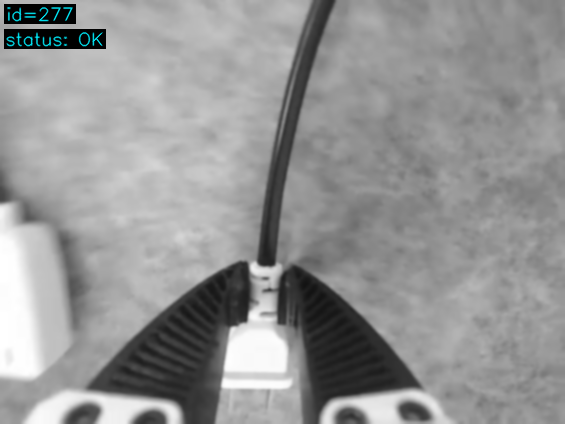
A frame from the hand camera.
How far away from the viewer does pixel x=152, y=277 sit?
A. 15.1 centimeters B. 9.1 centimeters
A.

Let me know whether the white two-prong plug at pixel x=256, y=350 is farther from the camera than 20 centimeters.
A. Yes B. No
B.

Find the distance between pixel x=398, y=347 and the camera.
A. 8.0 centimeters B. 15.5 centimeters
B.

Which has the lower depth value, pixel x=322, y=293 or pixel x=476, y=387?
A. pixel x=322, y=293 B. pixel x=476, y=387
A.

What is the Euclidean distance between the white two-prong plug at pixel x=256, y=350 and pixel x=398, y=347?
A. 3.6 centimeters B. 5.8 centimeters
B.

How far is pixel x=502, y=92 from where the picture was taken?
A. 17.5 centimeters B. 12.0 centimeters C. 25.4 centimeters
B.

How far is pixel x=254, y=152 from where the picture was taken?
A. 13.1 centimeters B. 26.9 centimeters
A.

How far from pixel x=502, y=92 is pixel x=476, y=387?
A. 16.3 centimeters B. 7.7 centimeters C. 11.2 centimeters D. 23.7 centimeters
C.

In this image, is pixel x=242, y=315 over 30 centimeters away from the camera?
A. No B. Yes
A.

